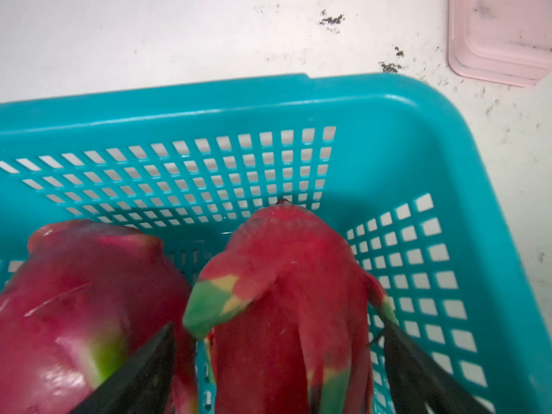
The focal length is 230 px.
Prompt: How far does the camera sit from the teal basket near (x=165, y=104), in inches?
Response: Approx. 3.9in

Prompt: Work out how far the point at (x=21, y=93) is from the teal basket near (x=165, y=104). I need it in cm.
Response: Approx. 25.7cm

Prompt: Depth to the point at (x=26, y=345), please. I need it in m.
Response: Approx. 0.091m

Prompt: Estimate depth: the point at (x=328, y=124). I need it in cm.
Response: Approx. 10.9cm

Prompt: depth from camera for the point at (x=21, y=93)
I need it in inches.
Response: Approx. 9.3in

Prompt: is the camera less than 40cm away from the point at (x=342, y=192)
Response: Yes

